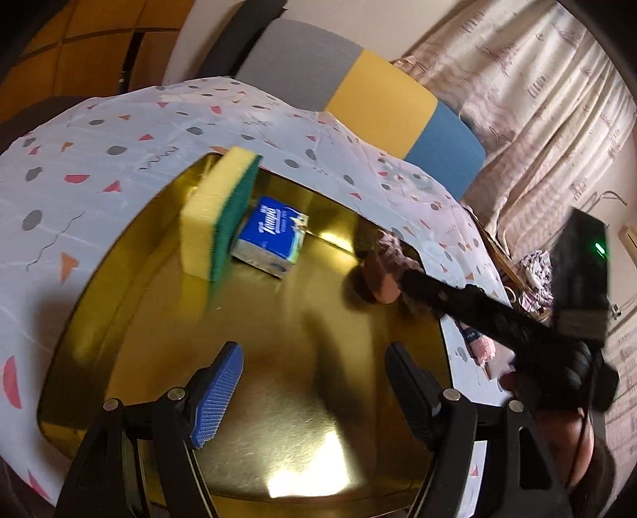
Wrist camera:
The blue tissue pack width? Tell me briefly. -> 5.2 cm or so.
Estimate how far from the lens the blue tissue pack is. Answer in a sentence. -> The camera is 19.6 cm from the blue tissue pack.
Looking at this photo, what's the depth of the amber tray? Tell me briefly. -> Depth: 15.3 cm.
Calculate the distance from the blue tissue pack at (268,243) to the amber tray at (313,438). Tell me briefly. -> Best guess: 15.6 cm.
